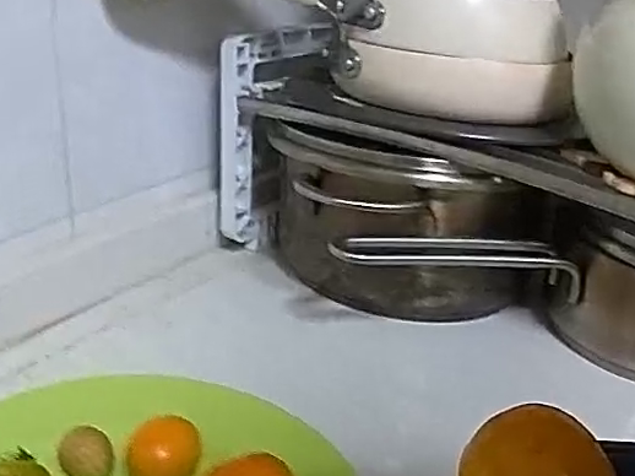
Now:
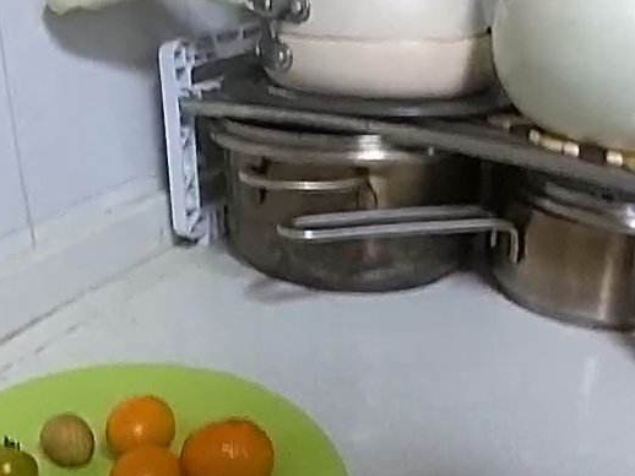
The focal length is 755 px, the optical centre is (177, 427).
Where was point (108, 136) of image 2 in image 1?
[160, 129]
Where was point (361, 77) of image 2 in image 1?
[431, 94]
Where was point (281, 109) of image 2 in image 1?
[344, 119]
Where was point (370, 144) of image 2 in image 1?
[436, 167]
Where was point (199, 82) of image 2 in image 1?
[261, 81]
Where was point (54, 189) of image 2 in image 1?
[99, 180]
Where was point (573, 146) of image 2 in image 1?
out of view
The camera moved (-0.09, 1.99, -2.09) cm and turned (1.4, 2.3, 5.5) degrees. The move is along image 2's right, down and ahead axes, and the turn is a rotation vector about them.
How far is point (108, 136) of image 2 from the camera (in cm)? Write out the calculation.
In image 1: (160, 129)
Lens distortion: too large to triangulate
Depth ≈ 53.0 cm
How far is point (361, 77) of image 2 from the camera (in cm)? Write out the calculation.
In image 1: (431, 94)
Lens distortion: too large to triangulate
Depth ≈ 43.8 cm
